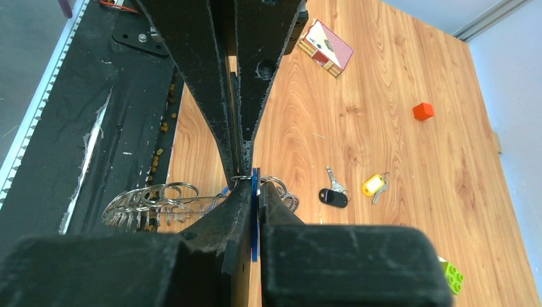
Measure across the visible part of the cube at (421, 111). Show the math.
True span ≈ 3.6 cm
Edge pixels: (414, 113), (433, 108)
Apparent span = √((433 − 414)² + (113 − 108)²) = 20 px
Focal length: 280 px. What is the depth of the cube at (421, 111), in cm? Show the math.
Depth = focal length × true span / apparent span = 280 × 3.6 / 20 = 50.4 cm
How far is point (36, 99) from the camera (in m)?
0.286
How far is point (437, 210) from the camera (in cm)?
48.4
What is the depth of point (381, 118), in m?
0.500
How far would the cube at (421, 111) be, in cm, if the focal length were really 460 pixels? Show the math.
Depth = focal length × true span / apparent span = 460 × 3.6 / 20 = 82.8 cm
